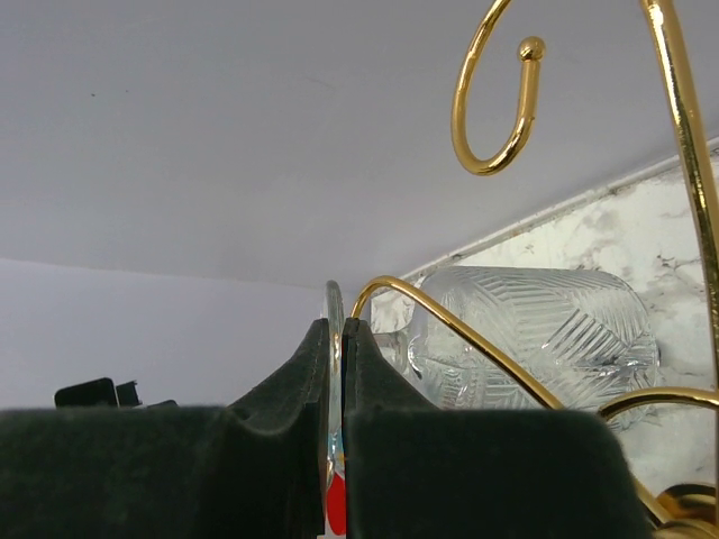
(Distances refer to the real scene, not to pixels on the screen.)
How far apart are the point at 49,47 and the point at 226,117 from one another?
13.2 cm

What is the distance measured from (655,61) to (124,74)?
15.62 inches

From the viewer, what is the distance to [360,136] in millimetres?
421

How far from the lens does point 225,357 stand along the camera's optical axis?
0.90m

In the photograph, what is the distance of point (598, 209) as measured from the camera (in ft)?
1.56

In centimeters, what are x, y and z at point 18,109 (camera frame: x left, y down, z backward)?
(30.1, -14.3, -38.0)

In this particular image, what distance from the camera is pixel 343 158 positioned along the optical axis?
0.46 meters

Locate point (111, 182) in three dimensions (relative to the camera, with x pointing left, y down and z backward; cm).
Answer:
(29.5, -10.6, -51.3)

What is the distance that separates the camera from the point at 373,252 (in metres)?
0.76

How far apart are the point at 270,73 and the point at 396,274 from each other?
23.05 inches

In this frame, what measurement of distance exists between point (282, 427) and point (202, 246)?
0.72 m

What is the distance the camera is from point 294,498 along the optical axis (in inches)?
2.64

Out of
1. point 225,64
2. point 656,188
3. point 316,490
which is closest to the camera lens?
point 316,490

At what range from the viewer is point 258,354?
92.6 centimetres

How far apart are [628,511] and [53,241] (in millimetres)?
865

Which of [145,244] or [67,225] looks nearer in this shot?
[67,225]

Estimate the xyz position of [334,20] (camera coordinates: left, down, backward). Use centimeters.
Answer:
(1.9, -16.7, -28.8)

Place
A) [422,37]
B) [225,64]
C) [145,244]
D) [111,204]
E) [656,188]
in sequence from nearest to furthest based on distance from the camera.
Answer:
[422,37]
[225,64]
[656,188]
[111,204]
[145,244]

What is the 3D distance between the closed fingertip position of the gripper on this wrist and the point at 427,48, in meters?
0.25

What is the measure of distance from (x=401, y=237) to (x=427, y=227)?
57 millimetres

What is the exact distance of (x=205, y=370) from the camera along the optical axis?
0.88 meters

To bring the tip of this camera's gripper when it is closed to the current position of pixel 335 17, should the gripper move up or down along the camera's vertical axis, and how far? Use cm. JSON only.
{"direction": "up", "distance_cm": 18.6}

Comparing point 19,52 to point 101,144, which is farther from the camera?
point 101,144

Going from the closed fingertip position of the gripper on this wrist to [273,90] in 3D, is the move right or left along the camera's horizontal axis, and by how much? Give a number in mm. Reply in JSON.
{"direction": "left", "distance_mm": 67}

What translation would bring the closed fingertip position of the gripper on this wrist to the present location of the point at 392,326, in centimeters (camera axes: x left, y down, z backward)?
(-6.5, 8.8, -73.9)

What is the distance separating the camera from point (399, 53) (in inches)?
12.40
